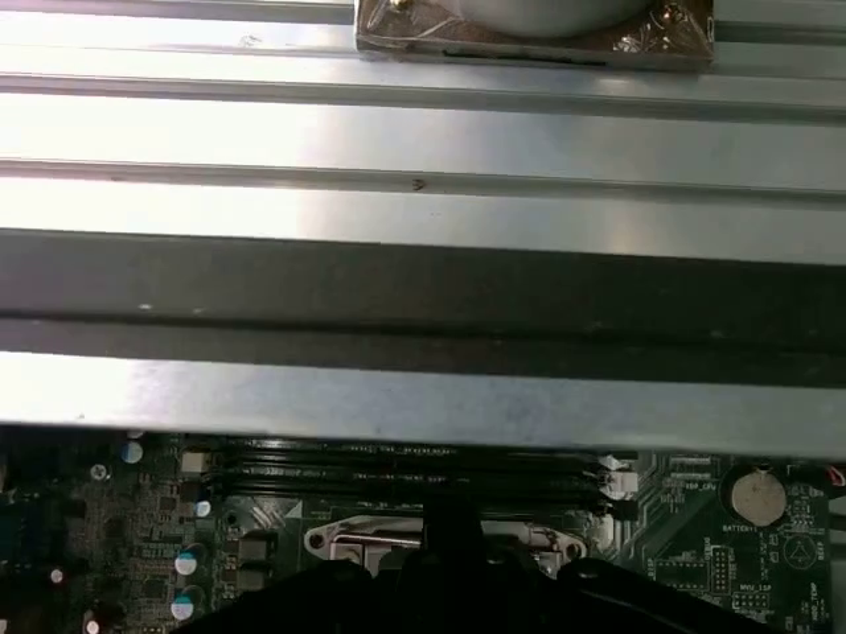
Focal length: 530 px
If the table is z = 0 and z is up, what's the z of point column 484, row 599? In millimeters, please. Its height is 117 mm.
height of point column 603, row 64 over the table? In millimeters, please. It's 0 mm up.
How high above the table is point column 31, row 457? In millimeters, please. Its height is 30 mm.
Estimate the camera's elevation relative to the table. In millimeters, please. It's 221 mm up.
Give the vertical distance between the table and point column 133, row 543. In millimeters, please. It's 20 mm up.
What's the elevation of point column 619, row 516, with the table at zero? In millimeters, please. Its height is 30 mm.
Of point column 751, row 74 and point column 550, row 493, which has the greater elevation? Point column 550, row 493 is higher.
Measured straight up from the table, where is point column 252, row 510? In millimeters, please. It's 21 mm up.
